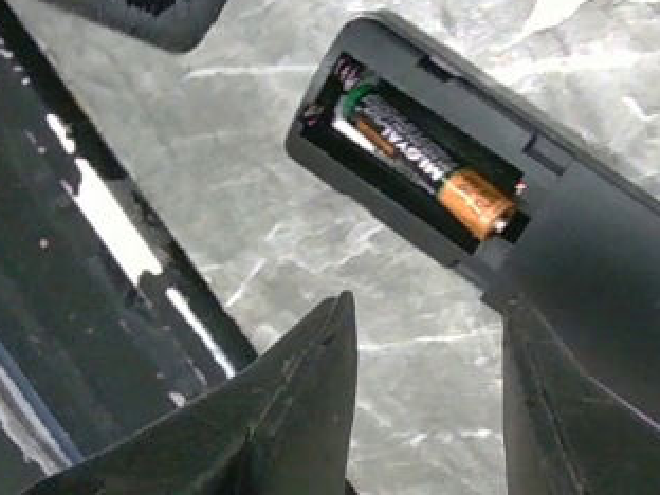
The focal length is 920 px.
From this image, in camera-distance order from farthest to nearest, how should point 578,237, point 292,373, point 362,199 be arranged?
point 362,199 > point 578,237 > point 292,373

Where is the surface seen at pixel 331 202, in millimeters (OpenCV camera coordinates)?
(1, -11, 215)

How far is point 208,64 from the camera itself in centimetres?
21.9

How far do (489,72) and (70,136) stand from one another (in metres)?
0.11

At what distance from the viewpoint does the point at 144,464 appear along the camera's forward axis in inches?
3.35

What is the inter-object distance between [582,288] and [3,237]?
15.9 cm

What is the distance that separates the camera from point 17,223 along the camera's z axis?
0.26 m

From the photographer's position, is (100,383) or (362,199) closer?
(362,199)

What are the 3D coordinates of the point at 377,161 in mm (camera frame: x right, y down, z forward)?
(11, -18, 195)

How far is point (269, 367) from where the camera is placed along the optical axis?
11.5 centimetres

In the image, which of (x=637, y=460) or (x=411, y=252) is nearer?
(x=637, y=460)

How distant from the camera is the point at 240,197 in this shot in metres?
0.23

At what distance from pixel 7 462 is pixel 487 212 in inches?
6.71

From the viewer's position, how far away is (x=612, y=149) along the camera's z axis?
0.18m

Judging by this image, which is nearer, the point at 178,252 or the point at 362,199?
the point at 362,199

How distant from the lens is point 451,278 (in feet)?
0.68

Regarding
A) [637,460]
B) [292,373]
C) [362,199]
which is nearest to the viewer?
[637,460]

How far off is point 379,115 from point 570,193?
4.2 cm

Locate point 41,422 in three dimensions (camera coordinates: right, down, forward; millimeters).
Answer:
(-78, 48, 269)

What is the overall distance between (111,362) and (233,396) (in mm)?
160

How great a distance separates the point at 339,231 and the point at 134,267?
0.06 meters

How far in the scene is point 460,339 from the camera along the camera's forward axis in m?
0.21

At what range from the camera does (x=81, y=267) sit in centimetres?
25.2
